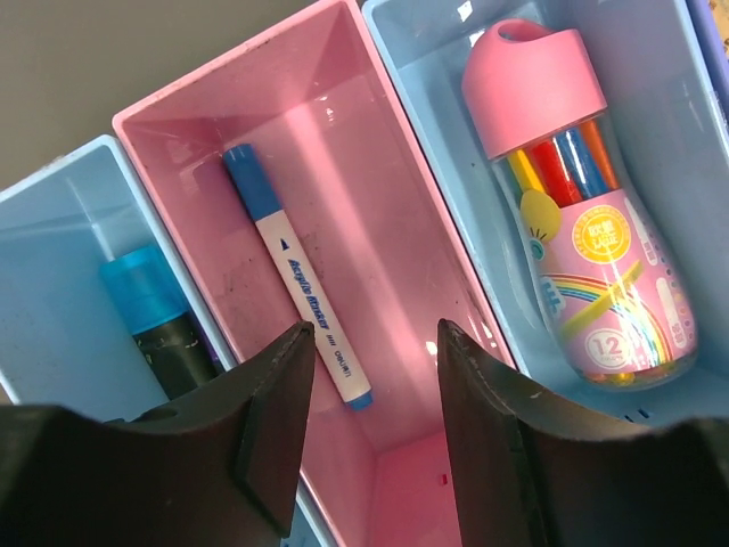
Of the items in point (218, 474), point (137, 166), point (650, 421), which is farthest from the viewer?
point (650, 421)

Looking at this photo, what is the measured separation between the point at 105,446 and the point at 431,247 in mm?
160

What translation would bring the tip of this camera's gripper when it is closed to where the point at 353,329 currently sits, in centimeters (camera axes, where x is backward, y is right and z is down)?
(-5.0, -0.8, 0.6)

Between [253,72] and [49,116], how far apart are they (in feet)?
0.413

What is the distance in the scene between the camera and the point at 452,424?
117mm

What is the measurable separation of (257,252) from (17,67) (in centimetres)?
13.6

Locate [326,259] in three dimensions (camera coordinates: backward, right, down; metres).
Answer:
(-0.194, -0.019, -0.007)

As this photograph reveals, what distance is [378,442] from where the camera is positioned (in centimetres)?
20.8

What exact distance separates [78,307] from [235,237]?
74 mm

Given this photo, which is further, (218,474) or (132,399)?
(132,399)

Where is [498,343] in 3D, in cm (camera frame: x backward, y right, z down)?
(-12.7, 3.6, 2.0)

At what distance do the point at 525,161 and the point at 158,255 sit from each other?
0.152 m

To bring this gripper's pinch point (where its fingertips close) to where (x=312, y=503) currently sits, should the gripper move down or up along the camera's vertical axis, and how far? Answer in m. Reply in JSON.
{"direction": "down", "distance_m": 0.053}

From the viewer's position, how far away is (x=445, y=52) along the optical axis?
0.576 ft

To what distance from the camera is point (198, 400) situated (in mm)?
84

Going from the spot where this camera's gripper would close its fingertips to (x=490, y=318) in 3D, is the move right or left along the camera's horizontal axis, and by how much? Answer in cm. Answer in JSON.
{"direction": "right", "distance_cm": 3.3}

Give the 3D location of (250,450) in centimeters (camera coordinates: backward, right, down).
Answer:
(-7.8, -2.1, 3.1)

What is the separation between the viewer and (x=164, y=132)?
138mm

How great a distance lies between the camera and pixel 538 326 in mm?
195

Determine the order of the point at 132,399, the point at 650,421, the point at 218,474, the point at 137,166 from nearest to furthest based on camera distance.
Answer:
1. the point at 218,474
2. the point at 137,166
3. the point at 650,421
4. the point at 132,399

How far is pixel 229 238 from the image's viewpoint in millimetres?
157

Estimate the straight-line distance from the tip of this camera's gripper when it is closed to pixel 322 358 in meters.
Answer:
0.049

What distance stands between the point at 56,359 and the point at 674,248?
8.78 inches

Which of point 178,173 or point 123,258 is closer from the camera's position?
point 178,173

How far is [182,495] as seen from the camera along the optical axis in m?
0.056

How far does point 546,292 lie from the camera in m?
0.165
